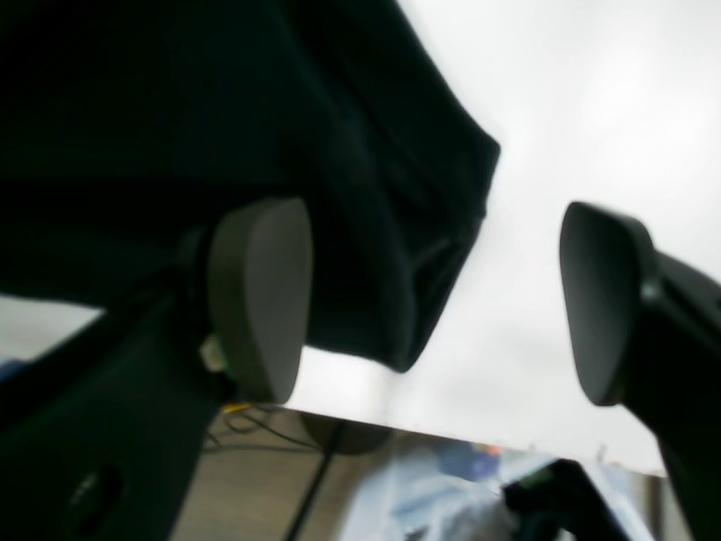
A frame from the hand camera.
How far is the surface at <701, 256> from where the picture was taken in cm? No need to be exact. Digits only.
17
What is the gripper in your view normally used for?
It is used for grasping and holding objects.
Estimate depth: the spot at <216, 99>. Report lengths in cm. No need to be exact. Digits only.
16
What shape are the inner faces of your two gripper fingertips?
They are elongated with rounded ends, roughly like ovals.
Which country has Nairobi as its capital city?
Kenya
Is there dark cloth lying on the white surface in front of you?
Yes, there is.
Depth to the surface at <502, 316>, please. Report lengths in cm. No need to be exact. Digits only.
19
